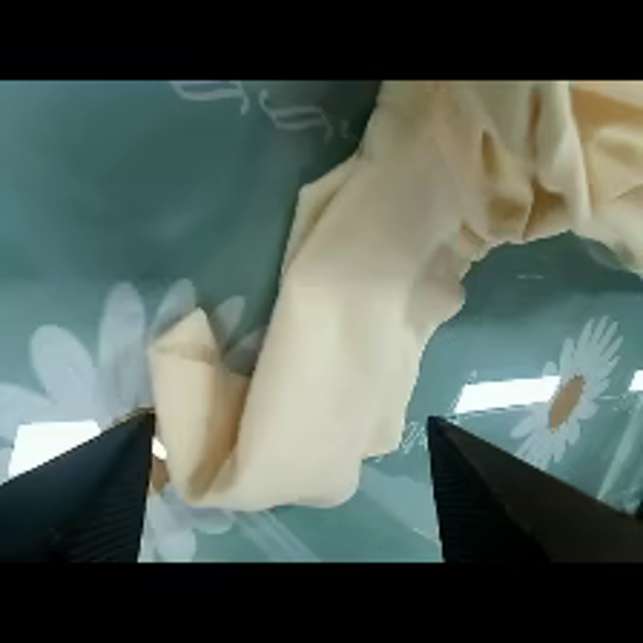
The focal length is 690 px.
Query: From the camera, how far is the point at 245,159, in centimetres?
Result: around 19.8 cm
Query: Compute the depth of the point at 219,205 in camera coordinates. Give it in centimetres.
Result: around 19.8 cm
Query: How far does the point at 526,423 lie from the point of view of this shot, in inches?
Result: around 15.9 in
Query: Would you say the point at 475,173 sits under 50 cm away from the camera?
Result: yes
